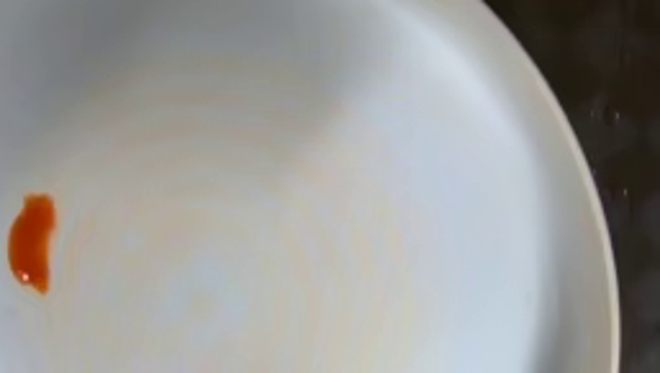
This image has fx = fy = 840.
Query: What's the distance to the spot at [514, 345] from the camera position (inches)? Number only.
Result: 7.2
Query: What distance is the spot at [538, 227] from the camera at (inches)? Number only.
Result: 6.9
Query: Give me the range from the camera to the spot at [481, 302]. Measure in inches. Number only.
Result: 7.2
Query: Estimate the distance between the camera and the spot at [355, 163]. Measure in inches. Number only.
Result: 7.4
